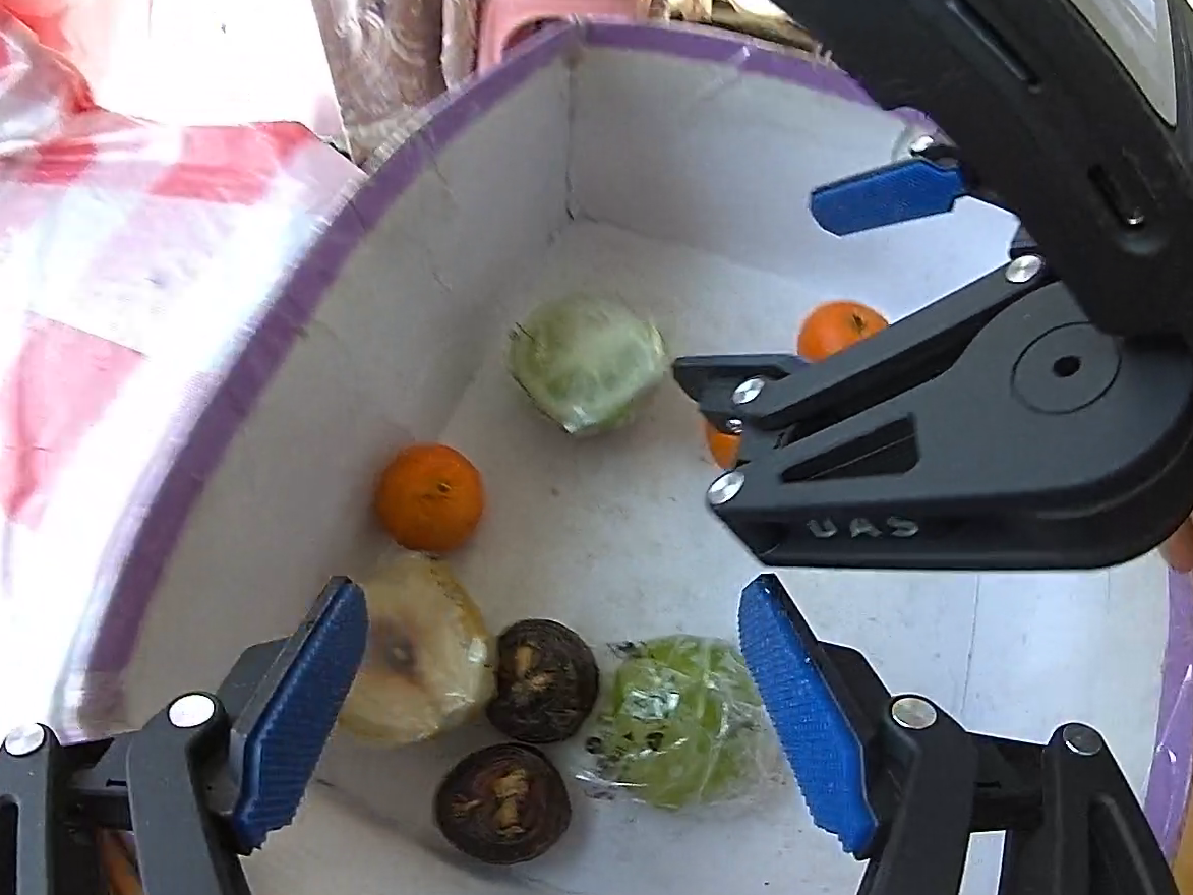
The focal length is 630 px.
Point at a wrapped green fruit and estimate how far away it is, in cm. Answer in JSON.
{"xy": [680, 735], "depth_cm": 16.7}
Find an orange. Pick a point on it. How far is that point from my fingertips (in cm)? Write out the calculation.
Where the fingertips would meet: at (551, 591), depth ~ 13.1 cm
Orange: at (428, 496), depth ~ 20.2 cm
Ahead = object depth - fingertip depth = 20.2 - 13.1 = 7.1 cm
Right of the fingertips ~ -4.0 cm
Down from the fingertips ~ -1.2 cm
Straight-line distance = sqrt(ahead**2 + right**2 + down**2) = sqrt(7.1**2 + (-4.0)**2 + (-1.2)**2) = 8.2 cm
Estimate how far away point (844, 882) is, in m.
0.16
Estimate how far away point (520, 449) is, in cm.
24.5
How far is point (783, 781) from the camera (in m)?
0.18
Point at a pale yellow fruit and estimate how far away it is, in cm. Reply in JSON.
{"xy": [412, 664], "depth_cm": 17.8}
